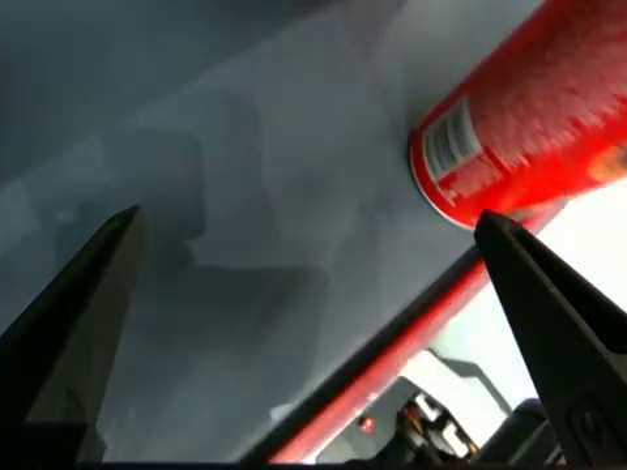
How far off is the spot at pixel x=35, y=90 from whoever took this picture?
17 centimetres

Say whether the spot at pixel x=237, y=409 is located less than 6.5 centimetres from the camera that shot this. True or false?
false

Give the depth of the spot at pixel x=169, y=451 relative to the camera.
15 centimetres

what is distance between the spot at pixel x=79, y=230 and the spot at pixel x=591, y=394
17 centimetres

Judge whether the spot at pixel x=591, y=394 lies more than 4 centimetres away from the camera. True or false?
true

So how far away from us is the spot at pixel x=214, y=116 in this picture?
19 centimetres

